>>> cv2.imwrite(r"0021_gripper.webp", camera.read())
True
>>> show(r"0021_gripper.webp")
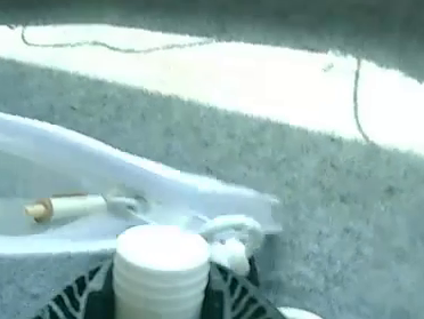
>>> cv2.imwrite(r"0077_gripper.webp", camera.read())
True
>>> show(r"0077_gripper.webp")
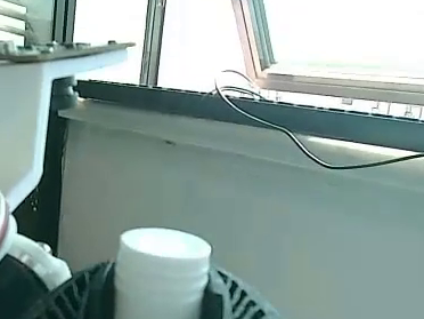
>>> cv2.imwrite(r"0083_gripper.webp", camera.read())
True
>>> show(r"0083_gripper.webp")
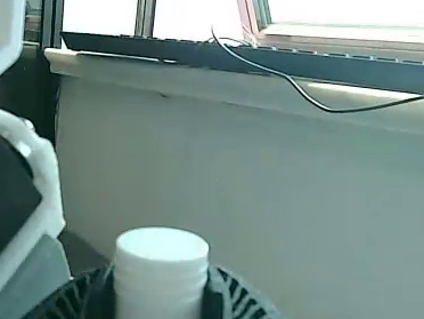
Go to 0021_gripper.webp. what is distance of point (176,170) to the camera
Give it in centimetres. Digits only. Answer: 38.4
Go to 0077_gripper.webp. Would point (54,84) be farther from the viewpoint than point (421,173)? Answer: no
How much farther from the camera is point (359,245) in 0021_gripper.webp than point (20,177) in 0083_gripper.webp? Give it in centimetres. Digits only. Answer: 21.6
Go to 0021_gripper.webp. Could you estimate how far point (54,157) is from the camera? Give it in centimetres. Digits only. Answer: 16.3
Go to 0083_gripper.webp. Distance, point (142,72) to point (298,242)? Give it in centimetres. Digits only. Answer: 24.7
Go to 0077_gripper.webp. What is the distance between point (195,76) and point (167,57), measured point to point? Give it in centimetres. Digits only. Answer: 8.0
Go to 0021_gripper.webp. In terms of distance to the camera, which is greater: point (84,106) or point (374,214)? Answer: point (84,106)
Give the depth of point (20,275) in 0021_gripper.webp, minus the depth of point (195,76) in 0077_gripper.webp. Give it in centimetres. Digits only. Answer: -60.7
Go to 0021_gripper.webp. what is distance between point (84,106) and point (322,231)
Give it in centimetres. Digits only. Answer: 22.2
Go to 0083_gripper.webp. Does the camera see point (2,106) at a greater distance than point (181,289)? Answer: yes
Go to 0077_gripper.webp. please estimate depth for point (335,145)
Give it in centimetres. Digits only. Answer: 43.8
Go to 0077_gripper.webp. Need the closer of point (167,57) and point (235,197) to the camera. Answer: point (235,197)
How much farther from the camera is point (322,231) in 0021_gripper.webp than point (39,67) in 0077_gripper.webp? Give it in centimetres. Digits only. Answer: 21.0
